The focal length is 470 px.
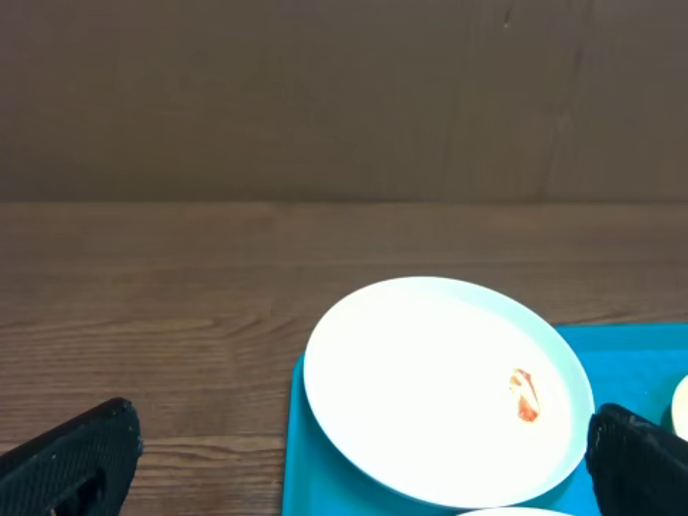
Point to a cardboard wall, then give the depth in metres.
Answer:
[363,86], 0.553 metres

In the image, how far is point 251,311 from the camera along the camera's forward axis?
40.5 cm

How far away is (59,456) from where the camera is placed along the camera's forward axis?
0.07 meters

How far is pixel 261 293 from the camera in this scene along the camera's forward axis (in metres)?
0.43

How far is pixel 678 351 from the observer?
14.04 inches

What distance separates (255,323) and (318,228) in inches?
7.36

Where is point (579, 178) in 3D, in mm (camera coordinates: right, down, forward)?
(325, -110, 624)

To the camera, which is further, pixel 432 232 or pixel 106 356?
pixel 432 232

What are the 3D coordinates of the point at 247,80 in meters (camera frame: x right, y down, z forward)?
(-0.112, -0.207, 0.548)

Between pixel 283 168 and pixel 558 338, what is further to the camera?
pixel 283 168

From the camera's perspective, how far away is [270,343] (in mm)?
369

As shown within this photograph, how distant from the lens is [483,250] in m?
0.51

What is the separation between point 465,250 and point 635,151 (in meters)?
0.31

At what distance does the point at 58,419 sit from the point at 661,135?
72.2cm

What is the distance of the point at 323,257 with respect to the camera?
491 mm

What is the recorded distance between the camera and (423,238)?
0.53 metres

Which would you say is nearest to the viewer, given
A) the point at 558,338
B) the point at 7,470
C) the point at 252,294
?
the point at 7,470

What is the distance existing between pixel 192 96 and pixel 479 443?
487 millimetres
